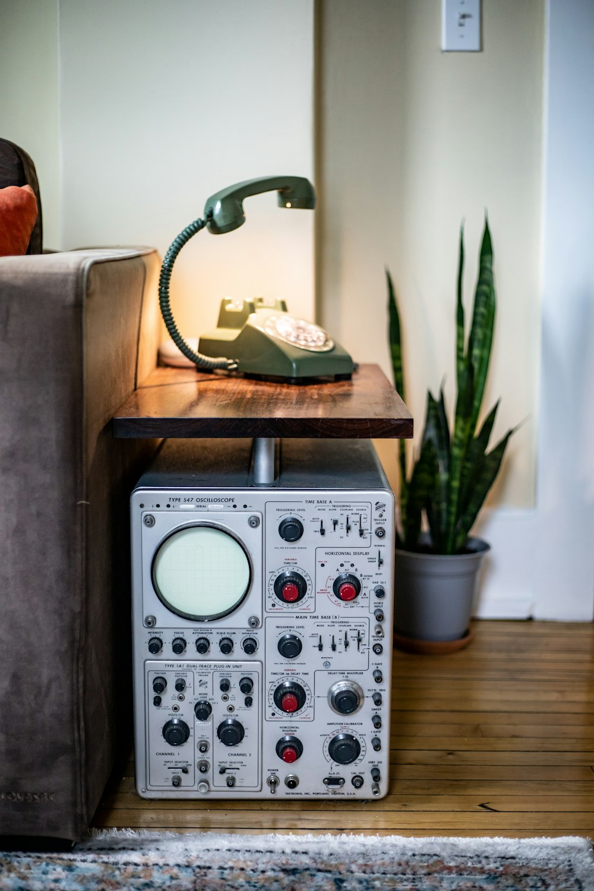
Operator: Distance of the gray plant pot from the lens? Round it.
Robot: 2.2 m
Operator: Tell me the distance from the camera to the coiled telephone cord. Round it.
Robot: 1.8 m
Operator: In this picture, how far from the camera is the tektronix type 547 oscilloscope at (x=262, y=623)? Round it.
Robot: 1.7 m
Operator: Report the depth value at the snake plant. Round it.
Robot: 2.1 m
